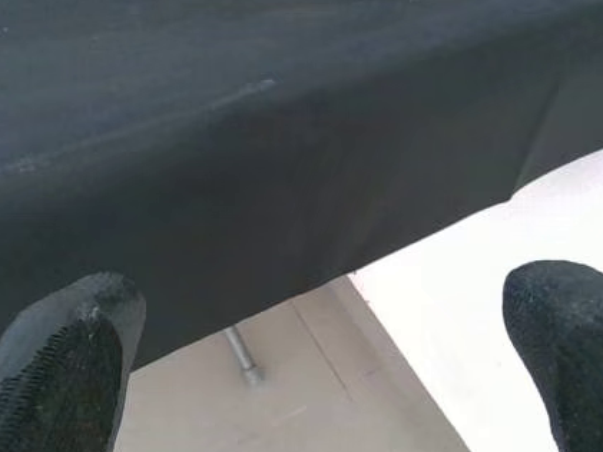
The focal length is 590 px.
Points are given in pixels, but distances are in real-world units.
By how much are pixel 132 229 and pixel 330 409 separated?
755 millimetres

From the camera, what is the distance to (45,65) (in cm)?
18.6

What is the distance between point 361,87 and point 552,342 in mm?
140

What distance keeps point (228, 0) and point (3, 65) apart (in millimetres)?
84

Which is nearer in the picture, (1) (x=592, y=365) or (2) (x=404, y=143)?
(1) (x=592, y=365)

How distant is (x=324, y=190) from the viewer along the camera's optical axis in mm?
231

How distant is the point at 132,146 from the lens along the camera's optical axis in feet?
0.581

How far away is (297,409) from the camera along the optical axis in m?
0.880

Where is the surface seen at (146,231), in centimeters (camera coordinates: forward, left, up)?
(19.4, 5.1, -0.2)

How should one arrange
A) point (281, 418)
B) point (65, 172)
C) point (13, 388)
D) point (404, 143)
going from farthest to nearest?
point (281, 418) → point (404, 143) → point (65, 172) → point (13, 388)

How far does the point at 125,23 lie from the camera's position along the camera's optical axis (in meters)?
0.204

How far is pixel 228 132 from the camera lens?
0.623 ft

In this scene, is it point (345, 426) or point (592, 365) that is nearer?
point (592, 365)

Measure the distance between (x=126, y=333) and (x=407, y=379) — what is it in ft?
2.804

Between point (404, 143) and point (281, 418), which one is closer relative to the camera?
point (404, 143)

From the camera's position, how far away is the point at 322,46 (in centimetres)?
21.1

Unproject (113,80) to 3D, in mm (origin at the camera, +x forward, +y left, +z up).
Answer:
(186, 60, 46)

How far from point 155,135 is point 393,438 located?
0.795m

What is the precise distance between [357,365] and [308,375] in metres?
0.079

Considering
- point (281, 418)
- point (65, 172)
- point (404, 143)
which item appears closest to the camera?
point (65, 172)

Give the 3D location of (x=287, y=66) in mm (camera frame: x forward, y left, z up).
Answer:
(202, 5, 55)

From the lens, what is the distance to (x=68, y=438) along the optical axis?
72mm

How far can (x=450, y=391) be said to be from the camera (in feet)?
2.685
